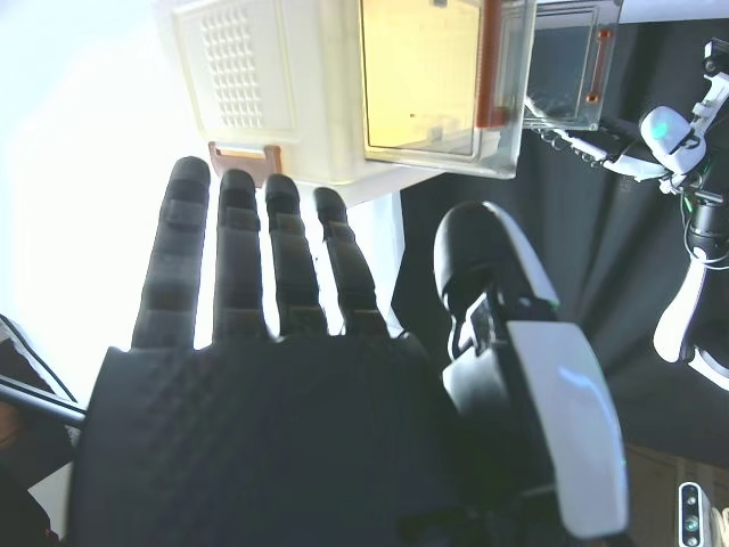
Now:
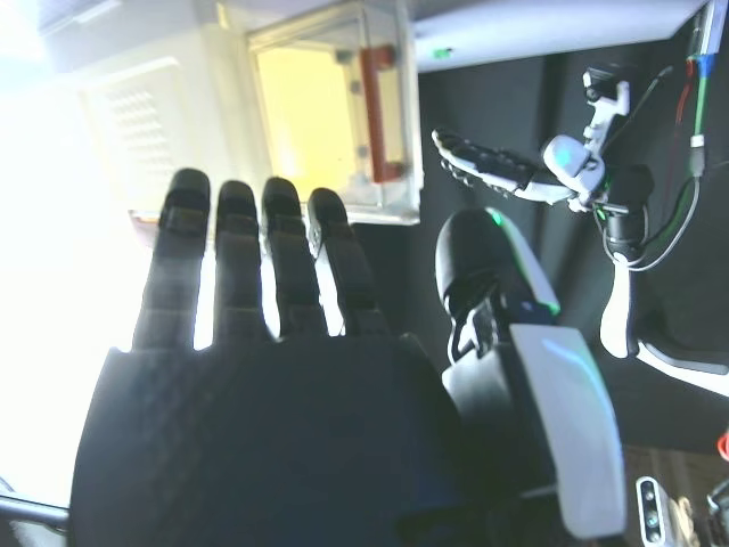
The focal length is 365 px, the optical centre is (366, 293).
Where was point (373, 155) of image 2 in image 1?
[479, 99]
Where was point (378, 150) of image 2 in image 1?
[487, 94]
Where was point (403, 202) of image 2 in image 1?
[502, 154]
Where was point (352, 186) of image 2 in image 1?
[448, 133]
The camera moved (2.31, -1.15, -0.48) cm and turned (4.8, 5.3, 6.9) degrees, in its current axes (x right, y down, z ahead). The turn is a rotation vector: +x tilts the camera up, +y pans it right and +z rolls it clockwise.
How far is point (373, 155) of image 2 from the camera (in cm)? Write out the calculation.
Match in image 1: (479, 99)
Lens distortion: small
Without the rotation = (479, 99) rotated by (-4.8, -5.3, -6.9) degrees = (419, 131)
Parallax in x = 419 − 373 = 46 px
Pixels from centre = 419 − 366 = 53 px
Depth = (focal length × move right − pixels from centre × move ahead) / parallax = (365 × 2.31 − 53 × (-0.48)) / 46 = (843.15 − (-25.44)) / 46 = 868.59 / 46 = 18.9 cm
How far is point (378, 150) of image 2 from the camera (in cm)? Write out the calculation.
Match in image 1: (487, 94)
Lens distortion: small
Without the rotation = (487, 94) rotated by (-4.8, -5.3, -6.9) degrees = (425, 126)
Parallax in x = 425 − 378 = 47 px
Pixels from centre = 425 − 366 = 59 px
Depth = (focal length × move right − pixels from centre × move ahead) / parallax = (365 × 2.31 − 59 × (-0.48)) / 47 = (843.15 − (-28.32)) / 47 = 871.47 / 47 = 18.5 cm
